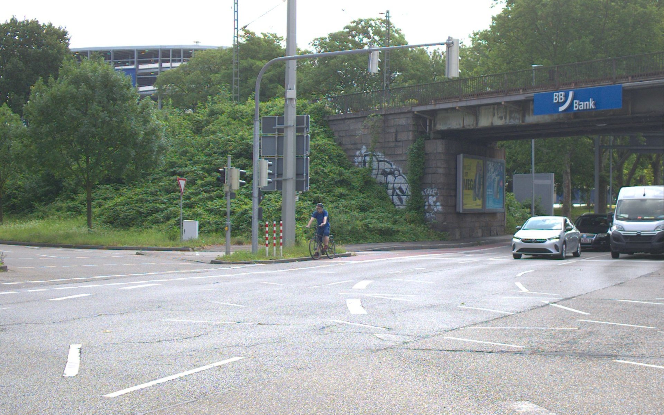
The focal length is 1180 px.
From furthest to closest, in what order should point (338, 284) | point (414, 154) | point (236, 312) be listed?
1. point (414, 154)
2. point (338, 284)
3. point (236, 312)

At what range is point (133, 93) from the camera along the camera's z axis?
188 ft

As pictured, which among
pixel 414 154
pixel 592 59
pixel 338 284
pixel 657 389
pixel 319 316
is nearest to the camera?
pixel 657 389

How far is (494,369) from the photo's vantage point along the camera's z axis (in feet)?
42.2

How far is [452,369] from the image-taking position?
1290 centimetres

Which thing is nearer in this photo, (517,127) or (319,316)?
(319,316)

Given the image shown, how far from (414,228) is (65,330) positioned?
3832cm

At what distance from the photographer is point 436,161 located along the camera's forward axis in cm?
5714

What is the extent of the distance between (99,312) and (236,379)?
449 inches

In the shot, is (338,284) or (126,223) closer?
(338,284)

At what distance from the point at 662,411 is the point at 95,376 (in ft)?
20.4

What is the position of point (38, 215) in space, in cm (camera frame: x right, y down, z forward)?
(-1865, 78, 7575)

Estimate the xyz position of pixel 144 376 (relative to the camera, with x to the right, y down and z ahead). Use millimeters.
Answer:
(-1990, 1849, 12708)

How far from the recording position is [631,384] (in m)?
11.5

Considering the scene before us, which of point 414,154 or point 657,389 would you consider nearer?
point 657,389

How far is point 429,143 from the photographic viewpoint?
5809 cm

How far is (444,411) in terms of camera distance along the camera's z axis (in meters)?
9.84

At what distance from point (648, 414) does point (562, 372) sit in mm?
3010

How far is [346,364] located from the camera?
44.7ft

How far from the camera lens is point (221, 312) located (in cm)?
2251

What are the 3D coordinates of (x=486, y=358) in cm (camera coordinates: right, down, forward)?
(185, 183, 1406)

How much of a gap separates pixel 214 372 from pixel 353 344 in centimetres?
347

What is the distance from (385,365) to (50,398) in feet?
13.5
